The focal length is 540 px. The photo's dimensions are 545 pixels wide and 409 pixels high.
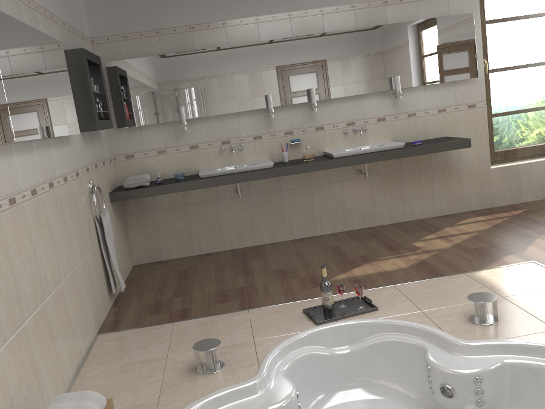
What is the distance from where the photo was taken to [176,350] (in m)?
3.10

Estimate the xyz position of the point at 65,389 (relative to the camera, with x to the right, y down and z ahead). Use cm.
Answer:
(-108, 96, 277)

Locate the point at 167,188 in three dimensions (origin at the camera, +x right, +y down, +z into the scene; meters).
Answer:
(-0.90, -0.14, 4.59)

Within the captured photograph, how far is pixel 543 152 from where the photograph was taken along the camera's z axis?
18.4 ft

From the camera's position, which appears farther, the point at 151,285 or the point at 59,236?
the point at 151,285

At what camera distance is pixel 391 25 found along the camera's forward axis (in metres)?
4.99

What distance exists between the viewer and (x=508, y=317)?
116 inches

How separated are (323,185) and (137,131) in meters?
1.84

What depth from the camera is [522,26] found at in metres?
5.40

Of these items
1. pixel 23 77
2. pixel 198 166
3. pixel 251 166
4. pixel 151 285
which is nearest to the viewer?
pixel 23 77

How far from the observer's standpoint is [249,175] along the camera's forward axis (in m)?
4.64

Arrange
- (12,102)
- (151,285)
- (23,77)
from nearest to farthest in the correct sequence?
(12,102)
(23,77)
(151,285)

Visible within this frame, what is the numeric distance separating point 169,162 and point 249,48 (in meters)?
1.29

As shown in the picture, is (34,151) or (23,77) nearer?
(23,77)

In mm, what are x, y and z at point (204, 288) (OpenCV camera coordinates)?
(-528, 652, 4150)

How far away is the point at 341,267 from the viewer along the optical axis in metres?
4.21

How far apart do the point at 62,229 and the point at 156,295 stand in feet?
3.96

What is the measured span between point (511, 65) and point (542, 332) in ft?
11.7

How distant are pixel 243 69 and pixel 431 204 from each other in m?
2.28

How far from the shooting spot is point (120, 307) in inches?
157

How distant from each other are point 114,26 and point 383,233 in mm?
3102

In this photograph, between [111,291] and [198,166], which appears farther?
[198,166]

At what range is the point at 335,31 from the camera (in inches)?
195
